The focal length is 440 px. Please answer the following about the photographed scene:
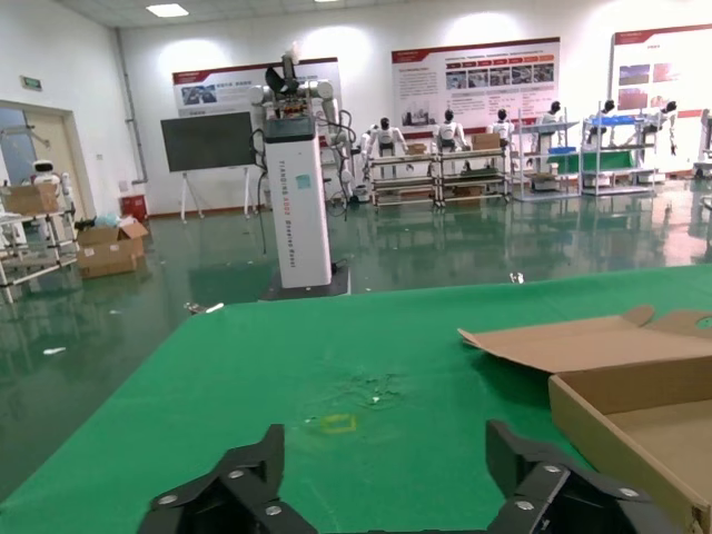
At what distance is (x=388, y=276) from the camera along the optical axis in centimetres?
344.8

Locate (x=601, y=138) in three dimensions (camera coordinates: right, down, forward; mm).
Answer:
(3198, -1627, 5572)

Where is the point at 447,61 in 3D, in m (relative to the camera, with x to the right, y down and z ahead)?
(1.388, -2.973, 6.355)

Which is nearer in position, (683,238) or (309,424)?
(309,424)

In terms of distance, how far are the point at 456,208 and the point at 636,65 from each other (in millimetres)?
3502

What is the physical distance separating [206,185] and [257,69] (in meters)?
1.90

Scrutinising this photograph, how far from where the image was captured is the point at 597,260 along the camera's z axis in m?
3.38

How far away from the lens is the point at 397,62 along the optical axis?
6389mm

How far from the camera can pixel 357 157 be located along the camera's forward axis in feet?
20.05

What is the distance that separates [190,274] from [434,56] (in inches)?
186.30

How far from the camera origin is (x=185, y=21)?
6.33m

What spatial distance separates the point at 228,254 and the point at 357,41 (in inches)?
150.95

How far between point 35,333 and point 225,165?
402.1cm

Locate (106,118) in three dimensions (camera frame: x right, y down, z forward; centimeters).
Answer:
(-361.4, -214.4, 633.3)

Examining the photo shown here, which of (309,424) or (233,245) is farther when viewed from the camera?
(233,245)

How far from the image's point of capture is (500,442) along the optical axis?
16.0 cm

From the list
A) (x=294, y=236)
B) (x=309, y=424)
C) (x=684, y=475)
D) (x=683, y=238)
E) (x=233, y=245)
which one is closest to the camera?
(x=684, y=475)

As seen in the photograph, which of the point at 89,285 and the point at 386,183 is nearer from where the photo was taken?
the point at 89,285

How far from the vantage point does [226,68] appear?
253.15 inches

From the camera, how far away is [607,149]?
5.54 meters

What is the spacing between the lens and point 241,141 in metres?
6.43

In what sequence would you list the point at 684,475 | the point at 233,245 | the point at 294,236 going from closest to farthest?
1. the point at 684,475
2. the point at 294,236
3. the point at 233,245

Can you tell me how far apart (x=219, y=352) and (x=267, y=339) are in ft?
0.27
